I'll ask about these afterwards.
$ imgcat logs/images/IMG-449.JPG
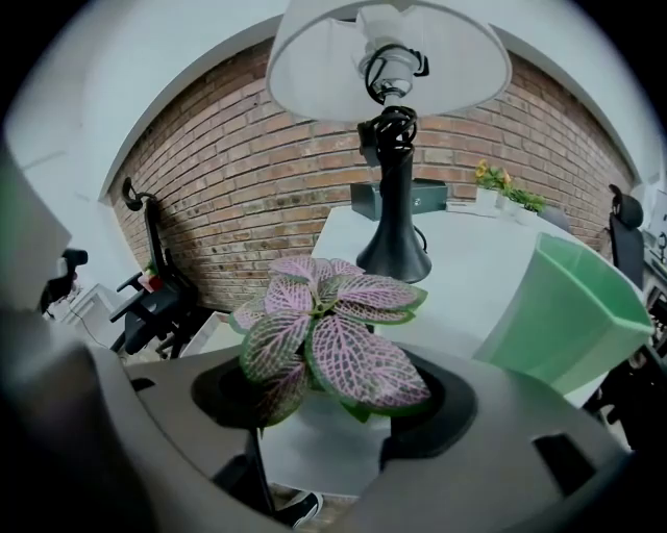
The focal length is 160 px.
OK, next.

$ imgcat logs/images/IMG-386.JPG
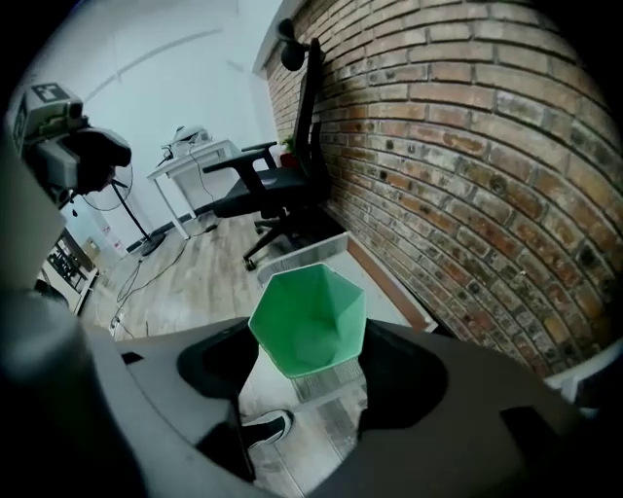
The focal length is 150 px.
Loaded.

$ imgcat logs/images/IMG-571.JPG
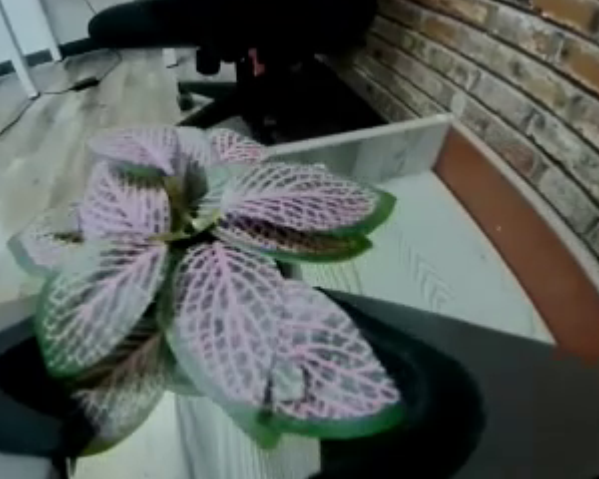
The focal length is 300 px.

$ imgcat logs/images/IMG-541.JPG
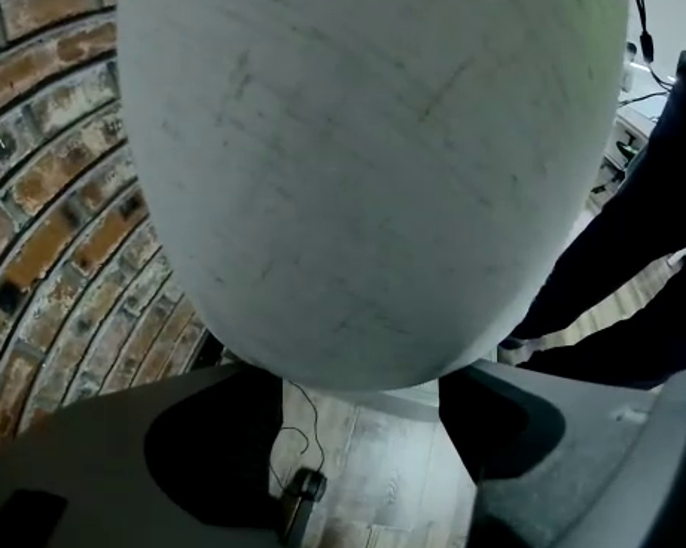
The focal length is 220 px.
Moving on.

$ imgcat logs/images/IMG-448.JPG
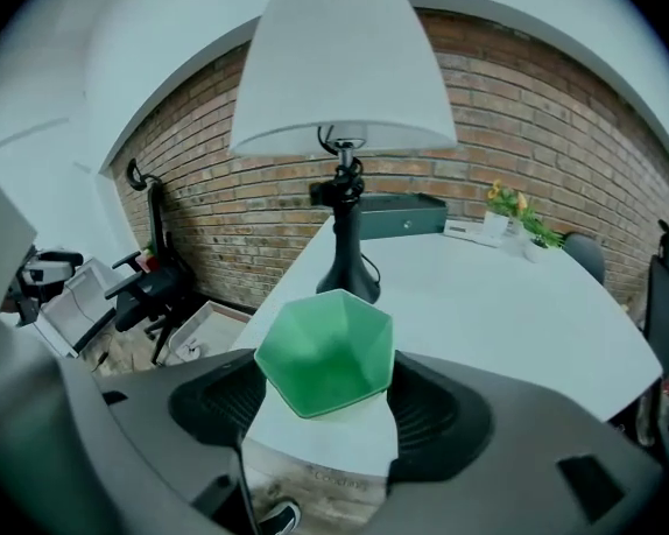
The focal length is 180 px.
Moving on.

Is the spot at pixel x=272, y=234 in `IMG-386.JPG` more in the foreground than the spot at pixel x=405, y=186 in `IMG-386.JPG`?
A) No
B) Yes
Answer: A)
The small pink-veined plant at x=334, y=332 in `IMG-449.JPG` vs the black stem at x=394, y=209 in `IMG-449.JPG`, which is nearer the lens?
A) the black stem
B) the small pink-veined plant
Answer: B)
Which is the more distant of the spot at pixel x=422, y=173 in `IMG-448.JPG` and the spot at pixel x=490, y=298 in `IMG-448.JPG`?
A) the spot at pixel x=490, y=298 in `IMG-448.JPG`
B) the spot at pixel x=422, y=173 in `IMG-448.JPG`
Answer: B)
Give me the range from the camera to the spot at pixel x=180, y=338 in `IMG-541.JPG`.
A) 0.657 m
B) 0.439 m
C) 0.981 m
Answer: B)
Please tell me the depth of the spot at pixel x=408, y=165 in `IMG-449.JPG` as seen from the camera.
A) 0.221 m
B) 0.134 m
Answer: B)
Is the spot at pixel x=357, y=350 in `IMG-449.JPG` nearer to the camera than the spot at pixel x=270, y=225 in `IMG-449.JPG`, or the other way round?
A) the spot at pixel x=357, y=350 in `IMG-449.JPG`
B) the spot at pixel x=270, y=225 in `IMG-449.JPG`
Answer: A)
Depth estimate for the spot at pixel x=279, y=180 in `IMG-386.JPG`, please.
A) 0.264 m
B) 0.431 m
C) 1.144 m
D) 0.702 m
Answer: D)
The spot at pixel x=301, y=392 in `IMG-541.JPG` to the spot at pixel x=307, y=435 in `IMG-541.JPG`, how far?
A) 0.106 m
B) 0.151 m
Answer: A)
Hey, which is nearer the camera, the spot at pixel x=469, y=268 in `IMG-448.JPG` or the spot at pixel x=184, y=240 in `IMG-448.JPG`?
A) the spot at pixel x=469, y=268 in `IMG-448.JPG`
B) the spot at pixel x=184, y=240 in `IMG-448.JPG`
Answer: A)
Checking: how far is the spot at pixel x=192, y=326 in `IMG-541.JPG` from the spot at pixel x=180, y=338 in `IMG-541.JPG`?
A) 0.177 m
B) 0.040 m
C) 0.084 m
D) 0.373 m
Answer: B)
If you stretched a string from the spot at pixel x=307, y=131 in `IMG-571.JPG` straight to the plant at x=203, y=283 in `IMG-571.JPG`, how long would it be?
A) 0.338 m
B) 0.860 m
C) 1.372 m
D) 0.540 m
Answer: B)
